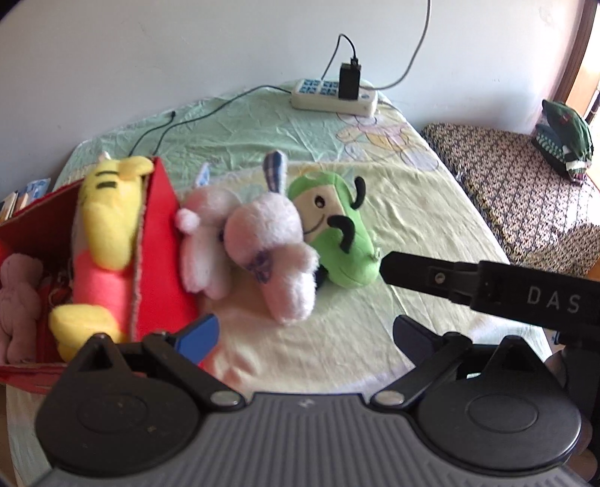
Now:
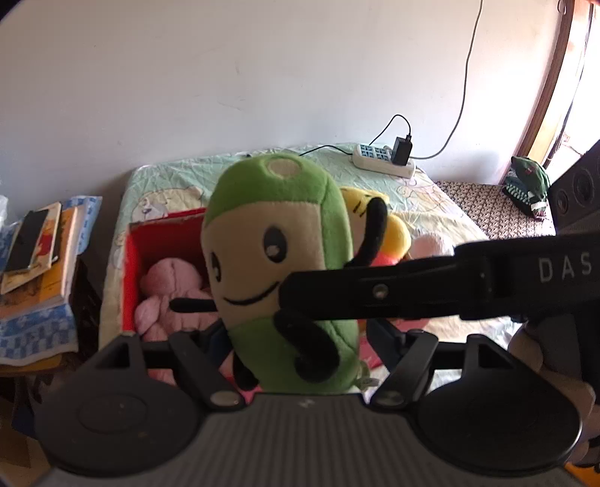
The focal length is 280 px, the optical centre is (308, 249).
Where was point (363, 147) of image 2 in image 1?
[307, 82]
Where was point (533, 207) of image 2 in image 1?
[569, 166]
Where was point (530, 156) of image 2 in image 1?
[567, 103]
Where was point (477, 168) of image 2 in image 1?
[499, 111]
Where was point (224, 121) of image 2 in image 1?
[144, 83]
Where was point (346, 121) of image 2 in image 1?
[291, 55]
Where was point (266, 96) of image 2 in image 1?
[181, 47]
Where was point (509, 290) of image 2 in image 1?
on the gripper
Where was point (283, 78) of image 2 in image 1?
[195, 23]
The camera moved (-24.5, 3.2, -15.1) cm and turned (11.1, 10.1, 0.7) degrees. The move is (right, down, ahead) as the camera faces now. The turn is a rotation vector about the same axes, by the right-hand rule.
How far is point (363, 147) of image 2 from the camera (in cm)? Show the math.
Match in image 1: (307, 82)
Lens distortion: too large to triangulate
Estimated depth ~ 70.3 cm
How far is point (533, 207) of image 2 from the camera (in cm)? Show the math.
Match in image 1: (569, 166)
Lens distortion: too large to triangulate
Estimated depth ~ 92.1 cm
